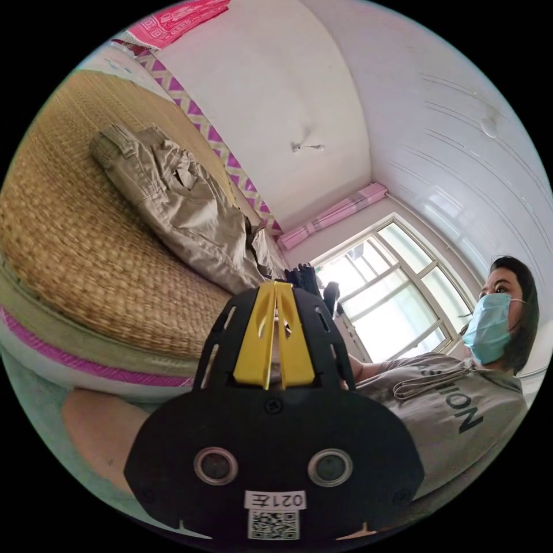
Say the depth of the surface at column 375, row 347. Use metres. 2.546
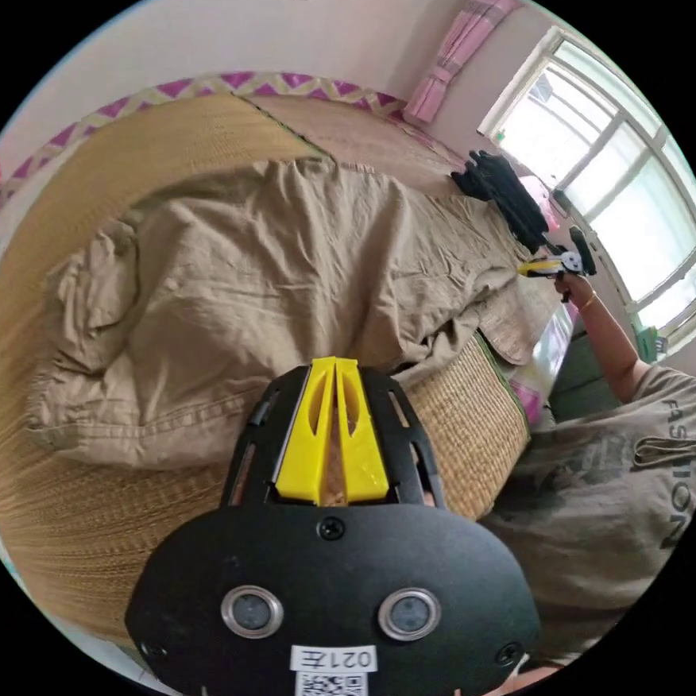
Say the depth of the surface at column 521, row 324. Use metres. 0.570
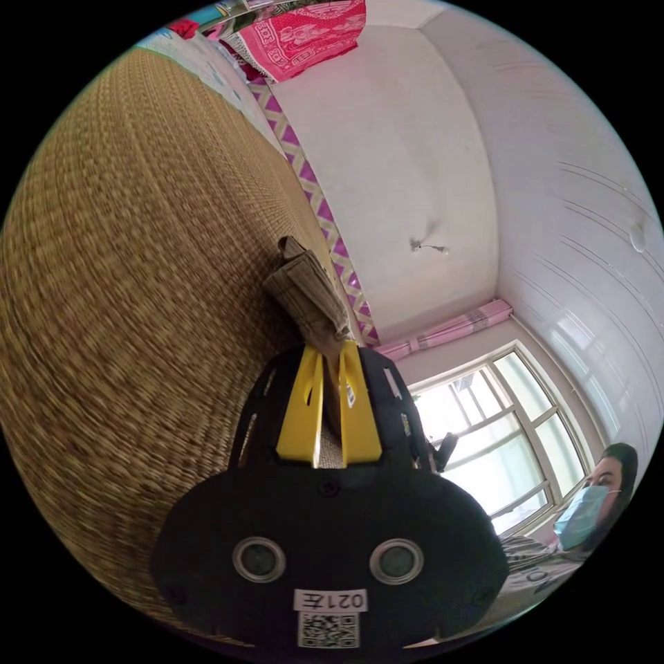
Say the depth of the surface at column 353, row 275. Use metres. 2.970
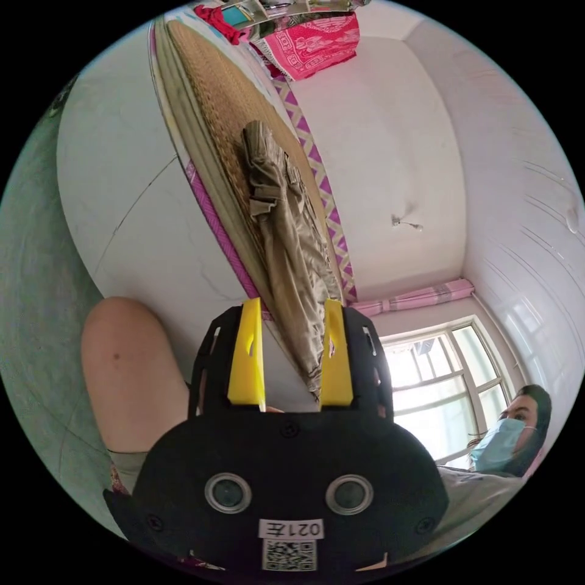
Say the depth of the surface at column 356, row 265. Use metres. 3.513
